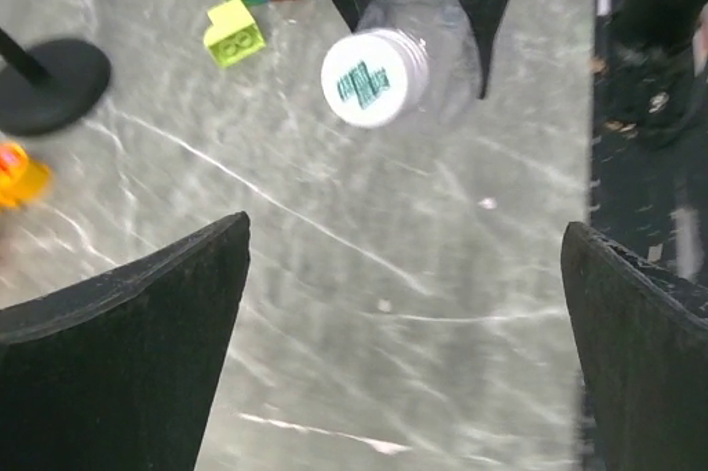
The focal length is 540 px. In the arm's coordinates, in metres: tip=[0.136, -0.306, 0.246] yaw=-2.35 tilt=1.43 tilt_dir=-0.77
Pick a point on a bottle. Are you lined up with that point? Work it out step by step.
Bottle: pixel (405, 72)
Going straight down, the gripper lands at: (449, 384)
Error right in the picture ≈ 0.000 m
Error up in the picture ≈ 0.051 m
Picture right, in the arm's axes = (cos(yaw), sin(yaw)) = (cos(-2.35), sin(-2.35)) = (-0.703, -0.711)
Picture up, in the arm's axes = (-sin(yaw), cos(yaw)) = (0.711, -0.703)
Move = error right · picture right + error up · picture up = 0.000 · (-0.703, -0.711) + 0.051 · (0.711, -0.703) = (0.036, -0.036) m
Goal = tip + move = (0.136, -0.306) + (0.036, -0.036) = (0.172, -0.342) m
Length of the move = √(0.036² + (-0.036)²) = 0.051 m
Lined up (within 0.02 m)? 0.051 ≥ 0.02, so no
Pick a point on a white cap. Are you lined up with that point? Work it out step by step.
White cap: pixel (375, 69)
Going straight down, the gripper lands at: (449, 384)
Error right in the picture ≈ -0.010 m
Error up in the picture ≈ 0.053 m
Picture right, in the arm's axes = (cos(yaw), sin(yaw)) = (cos(-2.35), sin(-2.35)) = (-0.703, -0.711)
Picture up, in the arm's axes = (-sin(yaw), cos(yaw)) = (0.711, -0.703)
Move = error right · picture right + error up · picture up = -0.010 · (-0.703, -0.711) + 0.053 · (0.711, -0.703) = (0.045, -0.030) m
Goal = tip + move = (0.136, -0.306) + (0.045, -0.030) = (0.181, -0.336) m
Length of the move = √(0.045² + (-0.030)²) = 0.054 m
Lined up (within 0.02 m)? 0.054 ≥ 0.02, so no
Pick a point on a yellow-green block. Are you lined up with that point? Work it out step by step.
Yellow-green block: pixel (233, 37)
Going straight down, the gripper lands at: (449, 384)
Error right in the picture ≈ -0.188 m
Error up in the picture ≈ 0.286 m
Picture right, in the arm's axes = (cos(yaw), sin(yaw)) = (cos(-2.35), sin(-2.35)) = (-0.703, -0.711)
Picture up, in the arm's axes = (-sin(yaw), cos(yaw)) = (0.711, -0.703)
Move = error right · picture right + error up · picture up = -0.188 · (-0.703, -0.711) + 0.286 · (0.711, -0.703) = (0.336, -0.067) m
Goal = tip + move = (0.136, -0.306) + (0.336, -0.067) = (0.472, -0.373) m
Length of the move = √(0.336² + (-0.067)²) = 0.343 m
Lined up (within 0.02 m)? 0.343 ≥ 0.02, so no
